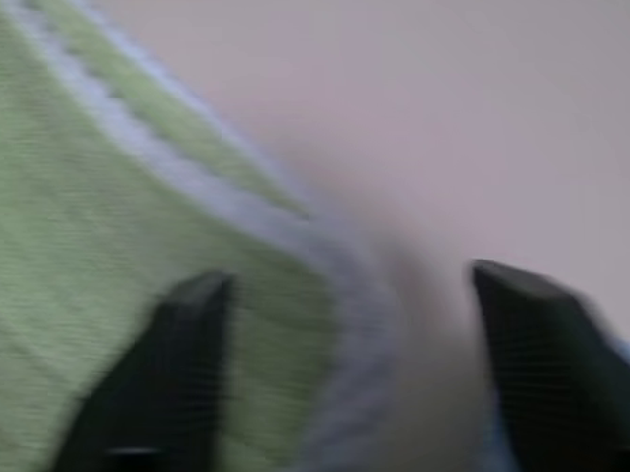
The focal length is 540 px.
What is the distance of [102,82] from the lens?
0.143 metres

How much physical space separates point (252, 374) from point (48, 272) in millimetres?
50

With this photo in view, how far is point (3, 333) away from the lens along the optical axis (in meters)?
0.106

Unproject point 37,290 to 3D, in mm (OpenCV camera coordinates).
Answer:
(-59, 12, 113)

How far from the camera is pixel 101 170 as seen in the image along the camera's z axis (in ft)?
0.428

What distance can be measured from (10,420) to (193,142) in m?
0.078

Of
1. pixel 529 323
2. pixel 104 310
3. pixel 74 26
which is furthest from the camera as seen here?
pixel 74 26

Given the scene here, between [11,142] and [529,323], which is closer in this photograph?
[529,323]

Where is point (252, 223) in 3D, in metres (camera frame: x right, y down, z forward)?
(-0.015, -0.003, 0.131)

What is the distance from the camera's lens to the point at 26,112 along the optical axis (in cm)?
13.3

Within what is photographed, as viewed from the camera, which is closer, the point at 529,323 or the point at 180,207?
the point at 529,323

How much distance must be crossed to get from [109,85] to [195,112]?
0.078 feet

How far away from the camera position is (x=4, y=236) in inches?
4.61

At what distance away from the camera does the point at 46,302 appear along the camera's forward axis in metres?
0.112

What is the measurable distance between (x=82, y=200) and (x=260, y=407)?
0.064m

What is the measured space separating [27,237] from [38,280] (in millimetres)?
11

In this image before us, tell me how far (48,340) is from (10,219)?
3.1 cm

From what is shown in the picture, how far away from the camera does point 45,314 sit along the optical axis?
110 mm

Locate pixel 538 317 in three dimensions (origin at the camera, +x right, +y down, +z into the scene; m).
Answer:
(0.032, 0.012, 0.078)

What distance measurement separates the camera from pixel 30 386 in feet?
0.335

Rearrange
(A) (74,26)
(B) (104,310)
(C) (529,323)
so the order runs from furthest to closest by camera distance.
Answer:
(A) (74,26) → (B) (104,310) → (C) (529,323)

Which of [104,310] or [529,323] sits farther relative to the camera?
[104,310]

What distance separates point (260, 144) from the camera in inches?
5.76
